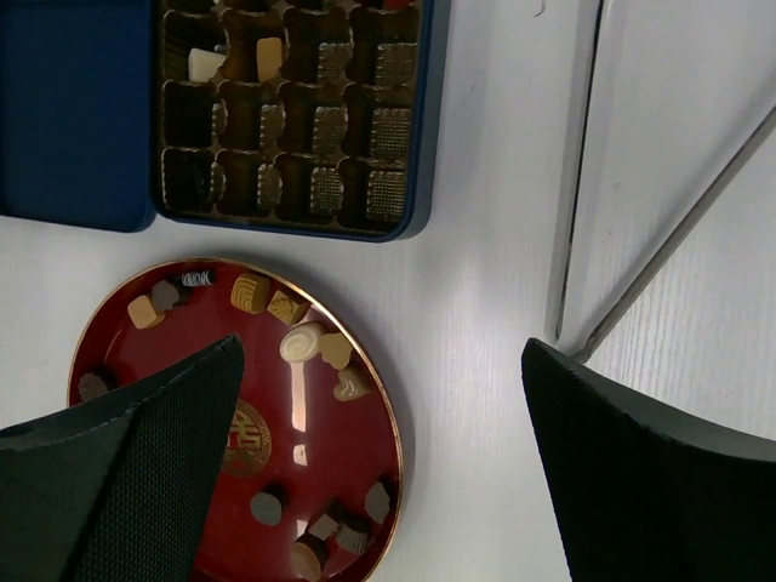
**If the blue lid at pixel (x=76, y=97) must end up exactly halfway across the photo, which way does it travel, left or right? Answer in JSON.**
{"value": "right"}

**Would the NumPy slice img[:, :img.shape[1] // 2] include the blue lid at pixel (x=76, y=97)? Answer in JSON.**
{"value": "yes"}

